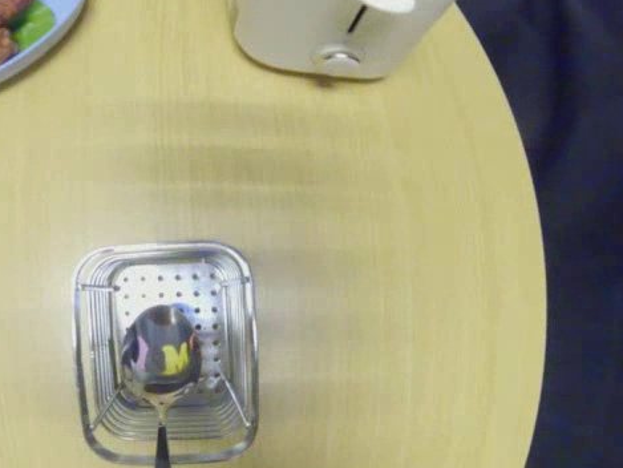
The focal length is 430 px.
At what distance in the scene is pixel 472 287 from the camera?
339 millimetres

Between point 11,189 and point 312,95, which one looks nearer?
point 11,189

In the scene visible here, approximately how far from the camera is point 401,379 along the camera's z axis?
0.31 metres

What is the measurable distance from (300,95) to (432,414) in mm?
300

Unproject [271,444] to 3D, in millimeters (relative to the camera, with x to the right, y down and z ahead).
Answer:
(-20, 167, 266)

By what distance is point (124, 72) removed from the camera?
283mm

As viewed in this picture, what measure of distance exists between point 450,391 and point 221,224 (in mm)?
236

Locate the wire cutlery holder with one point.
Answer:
[225, 317]

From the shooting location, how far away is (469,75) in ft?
1.29

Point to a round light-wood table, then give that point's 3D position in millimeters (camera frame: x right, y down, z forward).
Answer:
(369, 258), at (43, 19, 314)

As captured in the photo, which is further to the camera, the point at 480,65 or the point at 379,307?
the point at 480,65

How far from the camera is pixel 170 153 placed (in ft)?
0.93

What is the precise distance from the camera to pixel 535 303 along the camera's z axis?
1.191ft

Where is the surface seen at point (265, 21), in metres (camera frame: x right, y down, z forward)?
(-0.016, -0.159, 0.246)

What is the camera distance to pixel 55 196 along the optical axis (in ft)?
0.83

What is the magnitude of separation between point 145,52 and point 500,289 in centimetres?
36.0

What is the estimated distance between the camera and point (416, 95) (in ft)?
1.18

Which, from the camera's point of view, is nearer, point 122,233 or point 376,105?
point 122,233

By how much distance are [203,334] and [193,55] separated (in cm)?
24.1
